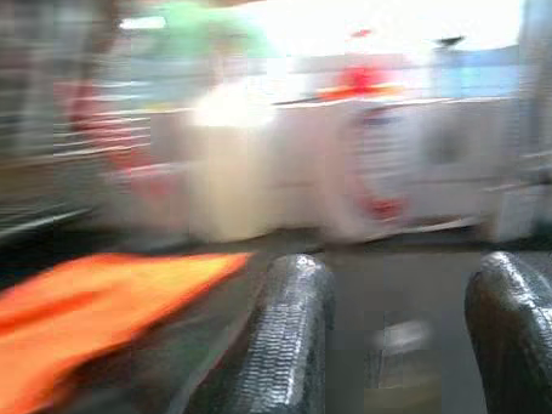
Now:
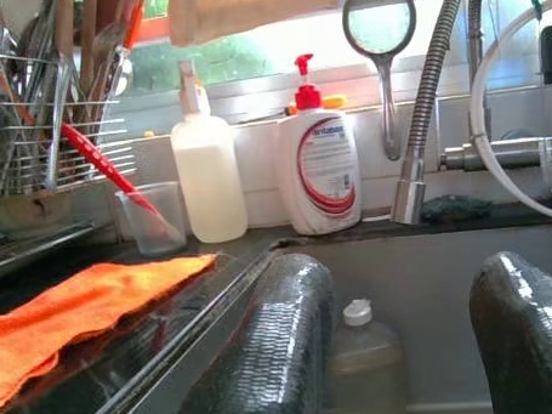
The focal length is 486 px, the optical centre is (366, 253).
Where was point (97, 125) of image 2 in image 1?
[98, 88]
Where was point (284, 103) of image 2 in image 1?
[319, 88]
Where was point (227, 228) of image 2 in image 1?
[247, 225]
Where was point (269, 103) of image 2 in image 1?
[302, 87]
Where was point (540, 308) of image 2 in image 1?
on the gripper
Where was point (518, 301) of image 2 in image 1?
on the gripper
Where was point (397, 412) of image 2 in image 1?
out of view
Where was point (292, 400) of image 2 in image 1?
on the gripper
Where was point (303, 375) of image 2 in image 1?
on the gripper
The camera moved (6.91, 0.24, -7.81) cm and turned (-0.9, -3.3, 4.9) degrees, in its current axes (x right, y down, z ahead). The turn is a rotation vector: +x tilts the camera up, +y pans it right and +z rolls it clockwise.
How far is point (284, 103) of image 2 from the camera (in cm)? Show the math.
Match in image 1: (319, 88)
Lens distortion: small
With the camera's turn undone = (319, 88) rotated by (0.9, 3.3, -4.9) degrees = (333, 84)
Disparity in x = 333 - 284 = 49 px
Pixels from centre = 333 - 366 = -33 px
Depth = (focal length × move right - pixels from centre × move ahead) / disparity = (486 × 6.91 - (-33) × (-7.81)) / 49 = (3358.26 - 257.73) / 49 = 3100.53 / 49 = 63.3 cm
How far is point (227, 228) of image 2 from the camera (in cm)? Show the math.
Match in image 1: (247, 225)
Lens distortion: small
With the camera's turn undone = (247, 225) rotated by (0.9, 3.3, -4.9) degrees = (274, 227)
Disparity in x = 274 - 227 = 47 px
Pixels from centre = 274 - 366 = -92 px
Depth = (focal length × move right - pixels from centre × move ahead) / disparity = (486 × 6.91 - (-92) × (-7.81)) / 47 = (3358.26 - 718.52) / 47 = 2639.74 / 47 = 56.2 cm
